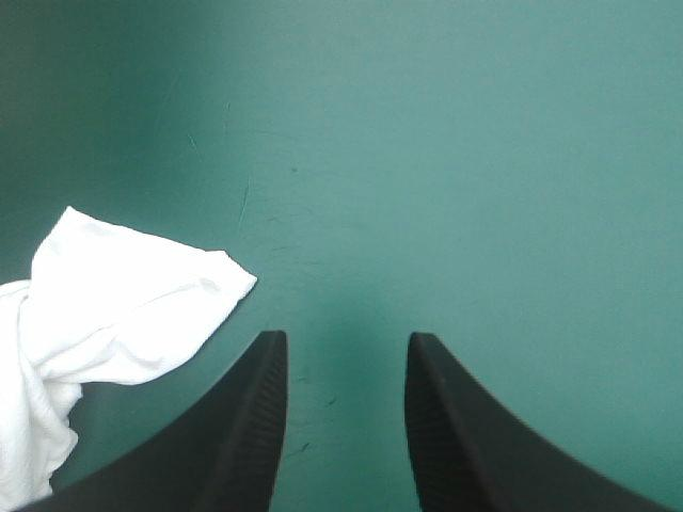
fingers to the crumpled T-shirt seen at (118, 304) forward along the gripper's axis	20.5 cm.
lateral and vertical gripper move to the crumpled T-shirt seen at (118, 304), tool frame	14.7 cm left / 9.5 cm down.
